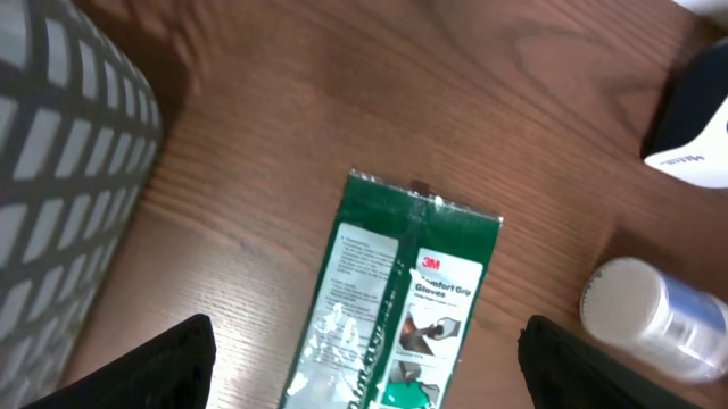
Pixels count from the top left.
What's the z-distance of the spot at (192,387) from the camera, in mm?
84 millimeters or so.
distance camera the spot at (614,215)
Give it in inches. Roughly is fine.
Looks like 14 inches.
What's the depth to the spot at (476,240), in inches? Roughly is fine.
The camera is 13 inches from the spot at (476,240).
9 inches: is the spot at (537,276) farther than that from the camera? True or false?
True
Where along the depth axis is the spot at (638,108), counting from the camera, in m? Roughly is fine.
The depth is 0.35 meters.
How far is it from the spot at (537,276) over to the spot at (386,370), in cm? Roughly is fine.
Close to 16 centimeters.
